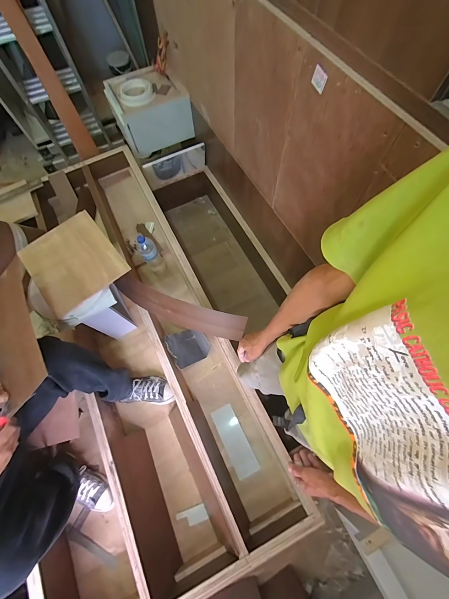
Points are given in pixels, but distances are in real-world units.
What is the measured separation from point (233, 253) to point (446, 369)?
1494 mm

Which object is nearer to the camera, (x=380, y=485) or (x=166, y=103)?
(x=380, y=485)

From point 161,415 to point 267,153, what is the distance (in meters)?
1.12

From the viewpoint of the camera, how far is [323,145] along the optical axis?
68.2cm

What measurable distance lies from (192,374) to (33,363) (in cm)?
62.9

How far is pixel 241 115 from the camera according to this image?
0.95 metres

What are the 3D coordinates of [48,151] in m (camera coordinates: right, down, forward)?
(-1.296, -1.087, 1.903)

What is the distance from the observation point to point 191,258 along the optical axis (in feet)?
5.18

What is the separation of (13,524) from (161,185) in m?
1.57

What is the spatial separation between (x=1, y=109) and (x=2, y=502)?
93.76 inches

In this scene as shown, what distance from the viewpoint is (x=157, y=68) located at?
1.40m

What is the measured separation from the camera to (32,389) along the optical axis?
62.0 cm

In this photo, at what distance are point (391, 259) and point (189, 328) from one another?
908 mm

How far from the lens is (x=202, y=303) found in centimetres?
110.3

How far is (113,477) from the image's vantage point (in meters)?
0.88

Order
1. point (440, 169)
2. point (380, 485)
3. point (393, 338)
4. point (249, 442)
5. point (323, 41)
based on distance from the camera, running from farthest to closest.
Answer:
1. point (249, 442)
2. point (323, 41)
3. point (380, 485)
4. point (393, 338)
5. point (440, 169)

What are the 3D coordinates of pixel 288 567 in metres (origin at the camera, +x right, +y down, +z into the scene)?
(0.270, 1.129, 1.092)

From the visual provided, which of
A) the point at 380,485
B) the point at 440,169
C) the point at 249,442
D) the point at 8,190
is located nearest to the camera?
the point at 440,169

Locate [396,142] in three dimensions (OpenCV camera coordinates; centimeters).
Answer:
(34.6, -31.5, 52.2)

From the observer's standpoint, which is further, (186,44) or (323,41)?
(186,44)

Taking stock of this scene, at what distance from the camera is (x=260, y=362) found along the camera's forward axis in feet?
2.15

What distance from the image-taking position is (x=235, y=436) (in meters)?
1.04

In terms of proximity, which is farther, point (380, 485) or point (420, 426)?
point (380, 485)
